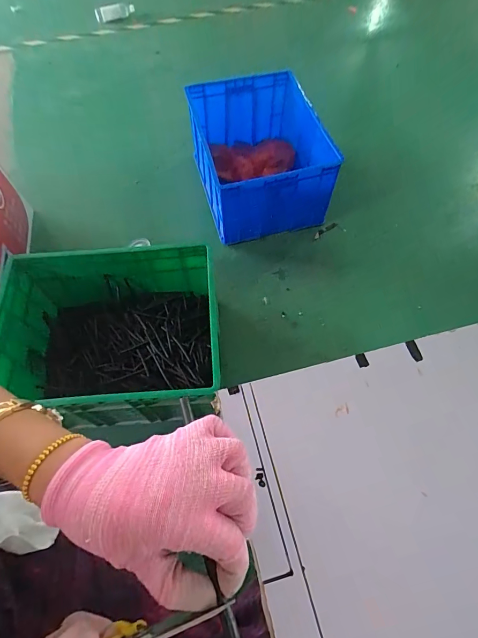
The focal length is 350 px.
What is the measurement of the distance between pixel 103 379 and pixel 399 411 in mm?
771

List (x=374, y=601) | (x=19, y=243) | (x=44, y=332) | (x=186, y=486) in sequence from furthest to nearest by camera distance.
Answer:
1. (x=19, y=243)
2. (x=44, y=332)
3. (x=374, y=601)
4. (x=186, y=486)

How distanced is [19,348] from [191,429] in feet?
2.875

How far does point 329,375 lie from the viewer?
549 millimetres

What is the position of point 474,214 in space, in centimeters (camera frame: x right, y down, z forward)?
(90.2, -40.1, 133.9)

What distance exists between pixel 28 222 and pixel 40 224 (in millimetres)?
46

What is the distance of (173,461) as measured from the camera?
0.220 m

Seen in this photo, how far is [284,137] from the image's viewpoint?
1.407 m

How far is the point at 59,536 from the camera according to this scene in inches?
13.60

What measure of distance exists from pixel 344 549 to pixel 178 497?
417 mm

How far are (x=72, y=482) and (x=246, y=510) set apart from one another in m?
0.114

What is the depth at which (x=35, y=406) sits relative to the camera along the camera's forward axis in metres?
0.286

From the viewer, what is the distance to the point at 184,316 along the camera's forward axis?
41.03 inches

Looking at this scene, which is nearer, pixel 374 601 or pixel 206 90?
pixel 374 601

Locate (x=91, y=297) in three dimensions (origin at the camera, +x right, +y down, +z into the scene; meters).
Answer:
(-0.460, -0.066, 1.088)

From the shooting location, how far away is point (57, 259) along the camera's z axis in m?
0.940

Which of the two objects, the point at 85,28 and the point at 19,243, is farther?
the point at 85,28

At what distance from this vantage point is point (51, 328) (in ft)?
3.407

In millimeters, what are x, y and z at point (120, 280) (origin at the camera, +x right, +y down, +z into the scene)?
(-350, -115, 1036)

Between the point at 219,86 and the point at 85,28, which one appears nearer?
the point at 219,86

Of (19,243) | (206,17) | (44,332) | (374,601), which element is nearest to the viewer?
(374,601)

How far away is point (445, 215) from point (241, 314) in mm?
932

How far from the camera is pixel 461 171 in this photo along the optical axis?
1.439 metres
